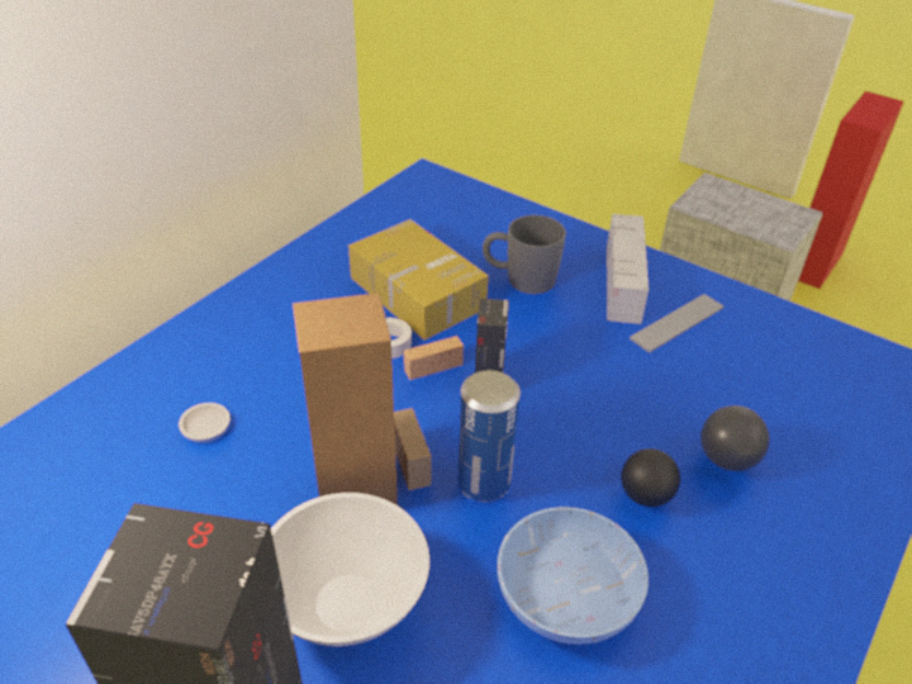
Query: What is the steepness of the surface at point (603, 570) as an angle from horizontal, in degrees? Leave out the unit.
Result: 0
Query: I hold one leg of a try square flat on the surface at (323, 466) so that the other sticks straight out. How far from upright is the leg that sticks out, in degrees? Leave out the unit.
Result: 90
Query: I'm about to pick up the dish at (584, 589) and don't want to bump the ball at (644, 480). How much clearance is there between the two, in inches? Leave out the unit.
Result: 1.8
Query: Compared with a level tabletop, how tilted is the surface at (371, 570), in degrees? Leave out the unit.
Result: 49
